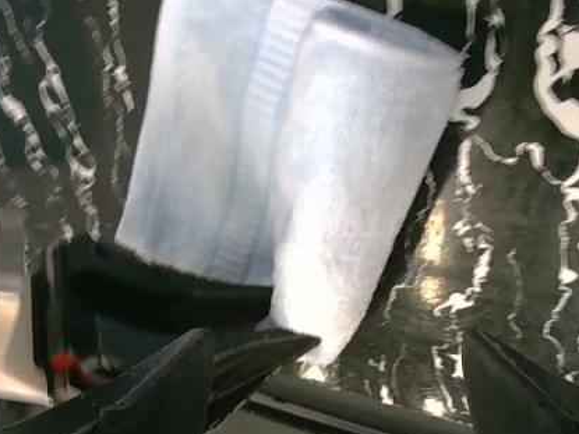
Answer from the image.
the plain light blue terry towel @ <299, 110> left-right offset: left 1.8 centimetres
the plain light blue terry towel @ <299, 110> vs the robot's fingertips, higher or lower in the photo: higher
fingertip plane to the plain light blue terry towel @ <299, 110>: 13.7 centimetres
